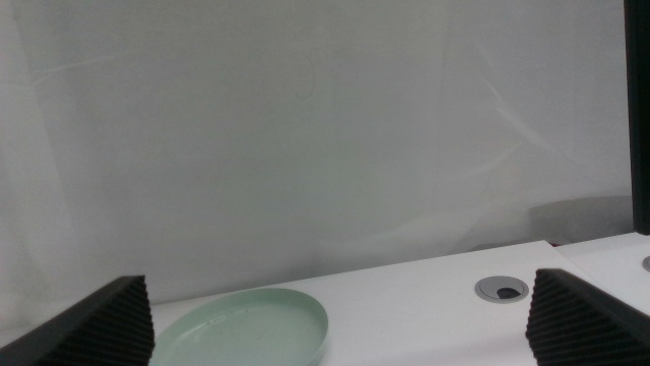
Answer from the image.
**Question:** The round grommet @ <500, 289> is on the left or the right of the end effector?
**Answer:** right

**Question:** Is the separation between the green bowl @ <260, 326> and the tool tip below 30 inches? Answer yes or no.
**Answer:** yes

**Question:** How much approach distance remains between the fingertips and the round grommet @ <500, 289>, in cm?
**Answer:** roughly 34 centimeters

